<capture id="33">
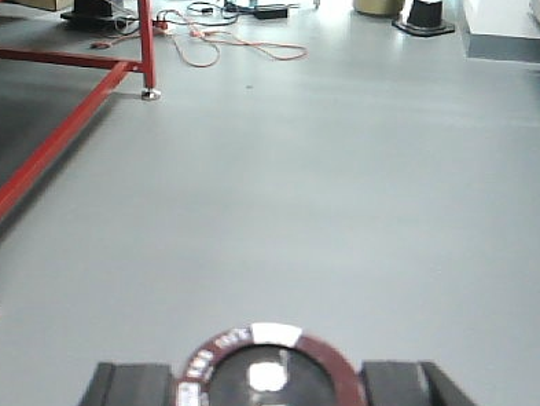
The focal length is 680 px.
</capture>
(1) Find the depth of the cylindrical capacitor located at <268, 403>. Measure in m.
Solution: approximately 0.1 m
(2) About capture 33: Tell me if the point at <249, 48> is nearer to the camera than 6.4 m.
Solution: yep
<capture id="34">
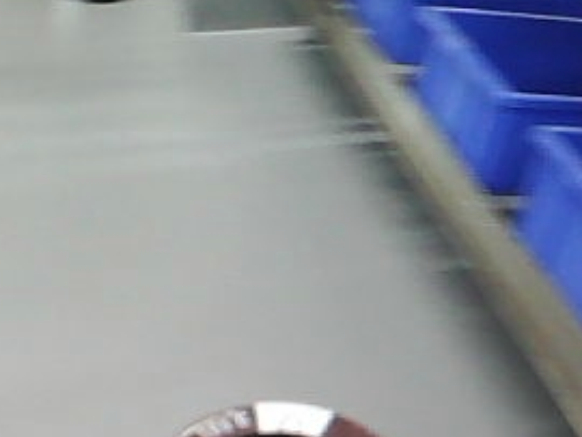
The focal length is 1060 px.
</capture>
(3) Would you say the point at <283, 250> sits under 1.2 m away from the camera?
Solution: nope
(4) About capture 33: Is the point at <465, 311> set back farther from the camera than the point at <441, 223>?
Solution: nope
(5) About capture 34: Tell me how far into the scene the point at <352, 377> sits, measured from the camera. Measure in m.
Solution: approximately 1.8 m
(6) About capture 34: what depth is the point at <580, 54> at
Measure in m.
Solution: approximately 2.0 m
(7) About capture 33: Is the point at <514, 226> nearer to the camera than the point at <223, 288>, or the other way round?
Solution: the point at <223, 288>
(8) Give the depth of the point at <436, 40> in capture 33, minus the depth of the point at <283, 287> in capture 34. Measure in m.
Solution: 1.4 m
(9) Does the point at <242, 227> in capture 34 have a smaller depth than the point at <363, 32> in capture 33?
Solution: yep
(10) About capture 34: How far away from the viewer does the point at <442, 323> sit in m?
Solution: approximately 1.9 m
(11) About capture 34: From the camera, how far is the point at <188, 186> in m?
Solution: approximately 2.3 m
